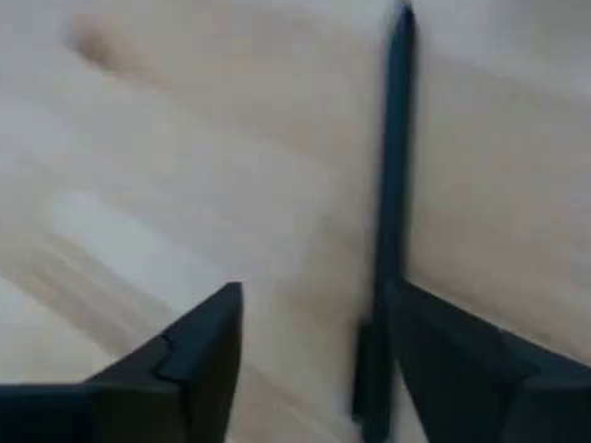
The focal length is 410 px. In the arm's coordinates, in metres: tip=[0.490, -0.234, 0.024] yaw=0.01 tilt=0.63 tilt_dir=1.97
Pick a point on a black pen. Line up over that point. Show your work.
Black pen: at (394, 181)
Going straight down, the gripper lands at: (323, 296)
Offset right in the image ~ 0.024 m
Offset up in the image ~ 0.035 m
Image right, in the arm's axes = (cos(yaw), sin(yaw)) = (cos(0.01), sin(0.01)) = (1.000, 0.010)
Image up, in the arm's axes = (-sin(yaw), cos(yaw)) = (-0.010, 1.000)
Move = offset right * image right + offset up * image up = 0.024 * (1.000, 0.010) + 0.035 * (-0.010, 1.000) = (0.024, 0.035) m
New position = tip + move = (0.490, -0.234) + (0.024, 0.035) = (0.514, -0.199) m
Length of the move = sqrt(0.024**2 + 0.035**2) = 0.042 m
Lined up before the move (within 0.02 m)? 0.042 >= 0.02, so no
